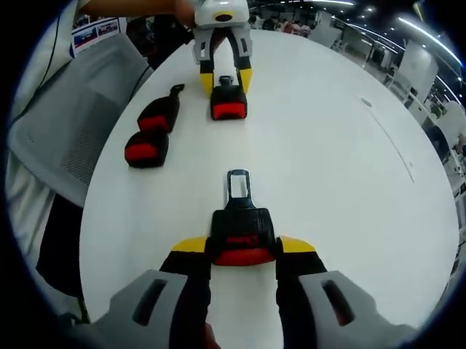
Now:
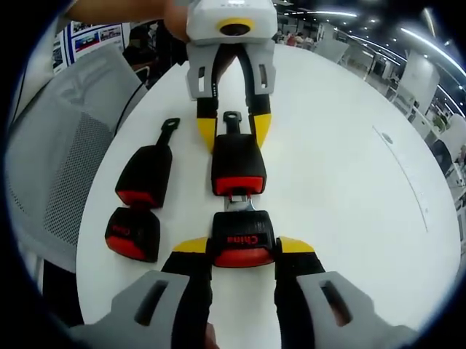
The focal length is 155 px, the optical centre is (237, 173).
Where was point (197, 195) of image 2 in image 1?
[198, 125]
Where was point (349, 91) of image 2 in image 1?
[334, 67]
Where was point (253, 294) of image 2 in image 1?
[237, 188]
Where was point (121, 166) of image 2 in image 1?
[137, 117]
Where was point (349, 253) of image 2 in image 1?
[323, 171]
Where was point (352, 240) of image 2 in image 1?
[325, 162]
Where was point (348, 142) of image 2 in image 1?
[325, 100]
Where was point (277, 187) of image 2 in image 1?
[258, 120]
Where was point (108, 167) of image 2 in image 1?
[126, 119]
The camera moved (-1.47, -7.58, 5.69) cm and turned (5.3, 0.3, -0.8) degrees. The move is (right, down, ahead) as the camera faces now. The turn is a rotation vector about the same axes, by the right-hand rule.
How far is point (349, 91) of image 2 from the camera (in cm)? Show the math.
In image 1: (334, 67)
Lens distortion: too large to triangulate
Estimated depth: about 37.6 cm
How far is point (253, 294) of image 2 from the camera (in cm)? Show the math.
In image 1: (237, 188)
Lens distortion: too large to triangulate
Estimated depth: about 10.4 cm
